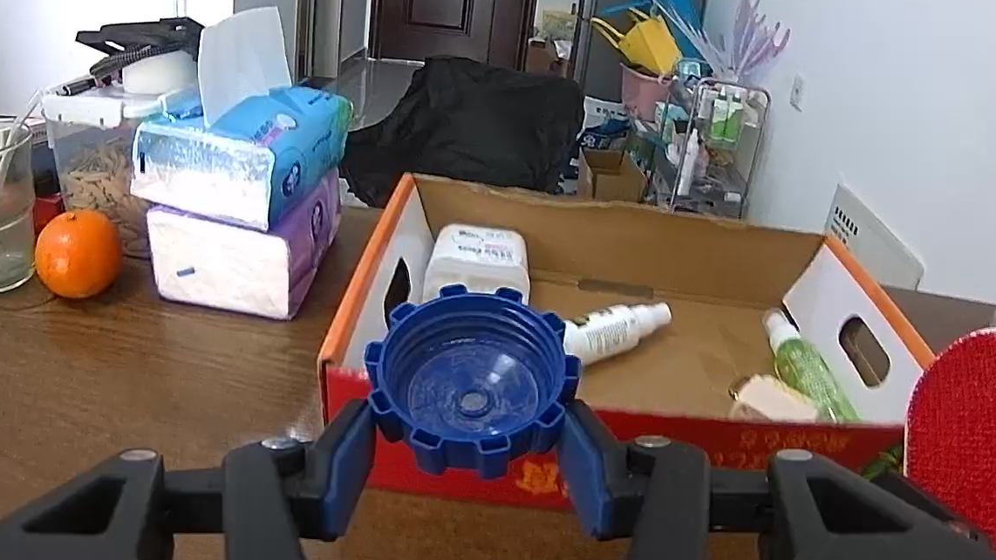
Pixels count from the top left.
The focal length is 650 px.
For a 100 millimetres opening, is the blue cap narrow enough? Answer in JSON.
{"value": true}
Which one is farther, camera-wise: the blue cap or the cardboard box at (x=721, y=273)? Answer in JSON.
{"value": "cardboard box"}
